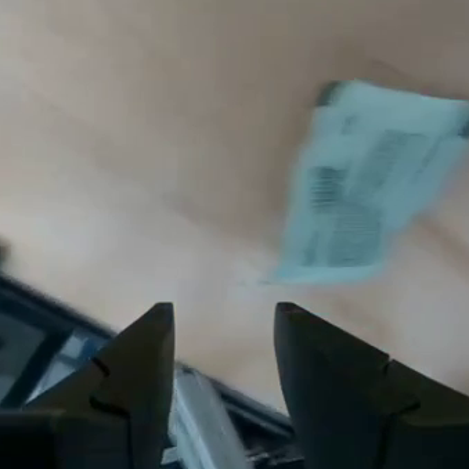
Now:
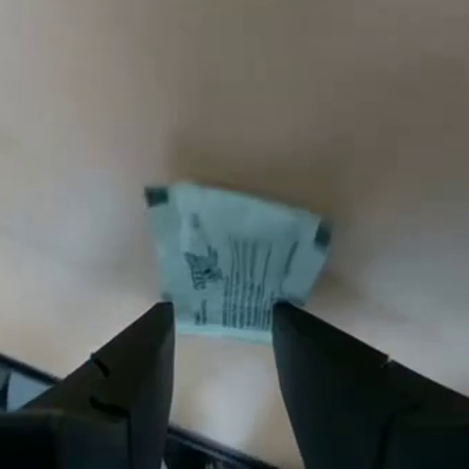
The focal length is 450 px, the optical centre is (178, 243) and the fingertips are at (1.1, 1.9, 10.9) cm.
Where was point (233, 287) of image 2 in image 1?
[349, 213]
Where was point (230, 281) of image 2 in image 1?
[349, 205]
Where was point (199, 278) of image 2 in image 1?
[321, 201]
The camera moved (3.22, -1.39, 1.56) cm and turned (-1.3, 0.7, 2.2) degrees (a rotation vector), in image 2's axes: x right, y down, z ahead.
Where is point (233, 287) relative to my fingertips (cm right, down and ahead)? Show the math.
Match in image 1: (349, 213)
Lens distortion: small
With the camera's turn undone = (349, 213) rotated by (1.3, -0.7, -2.2) degrees = (342, 196)
Disparity in x = 342 - 233 = 109 px
Pixels from centre = 342 - 178 = 164 px
Depth = (focal length * move right - pixels from centre * move ahead) / disparity = (450 * 3.22 - 164 * 1.56) / 109 = (1449 - 255.84) / 109 = 1193.16 / 109 = 10.9 cm
Right of the camera = (x - centre x) * depth / focal length = (233 - 178) * 10.9 / 450 = 1.3 cm
Down from the camera = (y - centre y) * depth / focal length = (287 - 243) * 10.9 / 450 = 1.1 cm
Offset = (right, down, depth) - fingertips = (1.3, 1.1, 10.9) - (1.1, 1.9, 10.9) = (0.2, -0.8, 0.0) cm
Is that point where the fingertips would close? yes
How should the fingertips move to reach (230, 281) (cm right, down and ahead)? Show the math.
Match in image 1: (349, 205)
Lens distortion: small
With the camera's turn undone = (349, 205) rotated by (1.3, -0.7, -2.2) degrees = (341, 188)
Disparity in x = 341 - 230 = 111 px
Pixels from centre = 341 - 178 = 163 px
Depth = (focal length * move right - pixels from centre * move ahead) / disparity = (450 * 3.22 - 163 * 1.56) / 111 = (1449 - 254.28) / 111 = 1194.72 / 111 = 10.8 cm
Right of the camera = (x - centre x) * depth / focal length = (230 - 178) * 10.8 / 450 = 1.2 cm
Down from the camera = (y - centre y) * depth / focal length = (281 - 243) * 10.8 / 450 = 0.9 cm
Offset = (right, down, depth) - fingertips = (1.2, 0.9, 10.8) - (1.1, 1.9, 10.9) = (0.1, -1.0, -0.1) cm
Is that point where the fingertips would close? yes
